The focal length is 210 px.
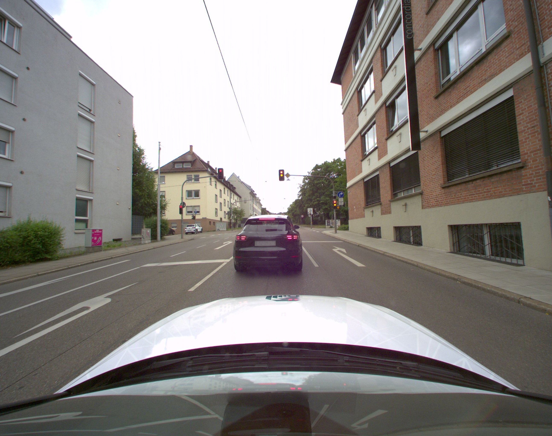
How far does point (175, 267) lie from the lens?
23.3 feet

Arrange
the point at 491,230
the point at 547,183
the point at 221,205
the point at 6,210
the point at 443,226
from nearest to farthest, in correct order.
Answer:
the point at 547,183 → the point at 491,230 → the point at 443,226 → the point at 6,210 → the point at 221,205

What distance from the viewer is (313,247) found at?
1087 centimetres

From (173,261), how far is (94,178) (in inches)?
455

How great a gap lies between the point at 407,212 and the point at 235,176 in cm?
6398

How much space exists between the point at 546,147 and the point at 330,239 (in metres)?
11.3

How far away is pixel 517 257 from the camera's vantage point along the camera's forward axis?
18.9ft

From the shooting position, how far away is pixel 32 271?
729 centimetres

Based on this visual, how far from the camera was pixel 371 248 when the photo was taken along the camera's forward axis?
9.78m

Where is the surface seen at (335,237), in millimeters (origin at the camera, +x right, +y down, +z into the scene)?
(4388, 1632, 16237)

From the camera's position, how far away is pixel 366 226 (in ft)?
51.7

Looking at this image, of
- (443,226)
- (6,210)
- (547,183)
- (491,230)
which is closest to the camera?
(547,183)

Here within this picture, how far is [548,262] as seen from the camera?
5002mm

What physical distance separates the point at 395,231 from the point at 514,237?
6.04 m

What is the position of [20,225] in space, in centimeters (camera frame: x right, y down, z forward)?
(-1081, 36, 860)

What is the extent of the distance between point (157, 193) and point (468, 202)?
22905 millimetres

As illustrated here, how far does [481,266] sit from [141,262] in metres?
11.5

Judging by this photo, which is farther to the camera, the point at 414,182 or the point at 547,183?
the point at 414,182

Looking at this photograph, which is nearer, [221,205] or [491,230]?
[491,230]

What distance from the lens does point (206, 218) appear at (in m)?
37.5

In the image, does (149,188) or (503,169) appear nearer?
(503,169)

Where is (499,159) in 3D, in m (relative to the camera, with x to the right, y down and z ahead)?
(6.56, -1.68, 6.18)

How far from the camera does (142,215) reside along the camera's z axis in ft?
65.5
